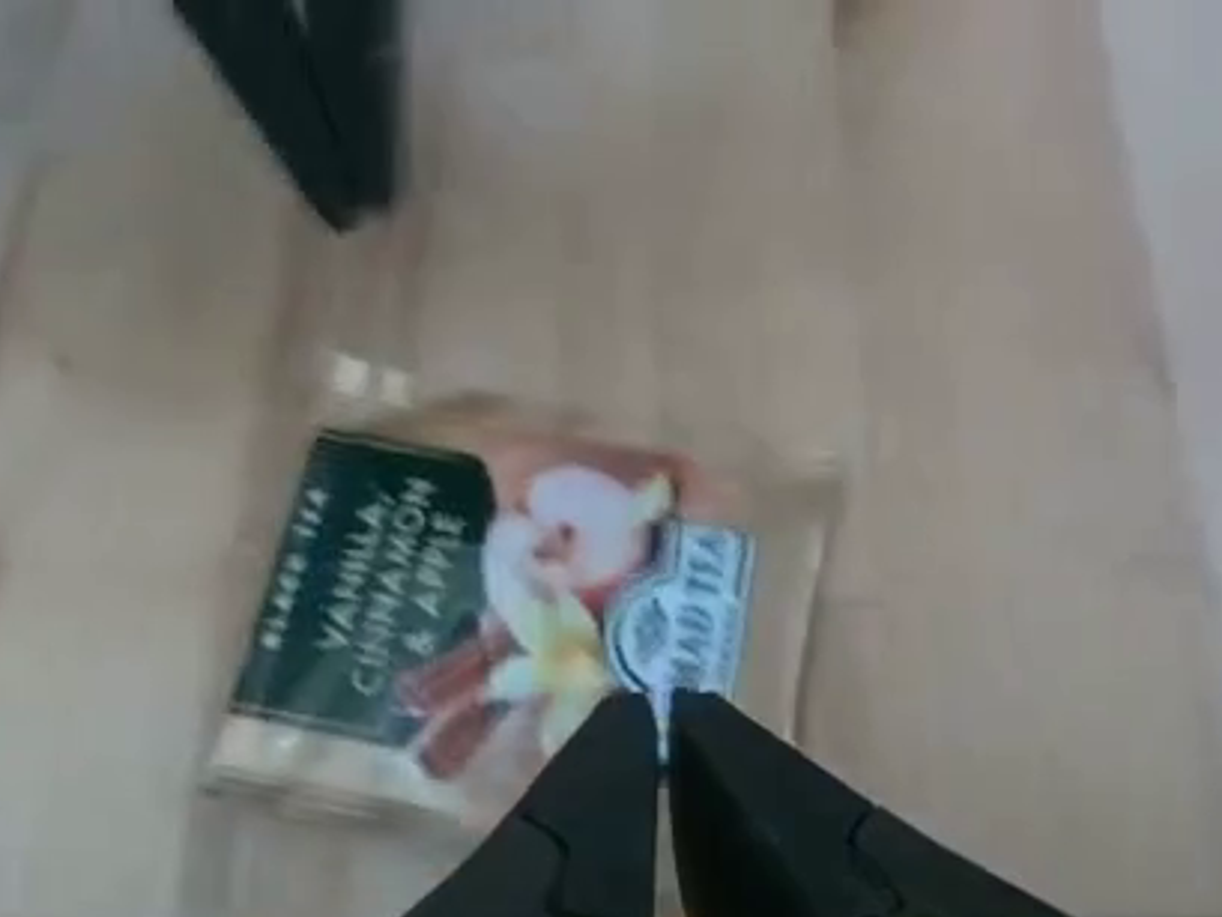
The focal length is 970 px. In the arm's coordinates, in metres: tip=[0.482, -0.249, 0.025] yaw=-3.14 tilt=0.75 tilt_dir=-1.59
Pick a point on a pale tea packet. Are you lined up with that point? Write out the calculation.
Pale tea packet: pixel (494, 610)
Going straight down, the gripper lands at: (638, 751)
Error right in the picture ≈ -0.019 m
Error up in the picture ≈ 0.020 m
Picture right, in the arm's axes = (cos(yaw), sin(yaw)) = (cos(-3.14), sin(-3.14)) = (-1.000, -0.002)
Picture up, in the arm's axes = (-sin(yaw), cos(yaw)) = (0.002, -1.000)
Move = error right × picture right + error up × picture up = -0.019 × (-1.000, -0.002) + 0.020 × (0.002, -1.000) = (0.019, -0.020) m
New position = tip + move = (0.482, -0.249) + (0.019, -0.020) = (0.501, -0.269) m
Distance to move = √(0.019² + (-0.020)²) = 0.028 m
Lined up (within 0.02 m)? 0.028 ≥ 0.02, so no
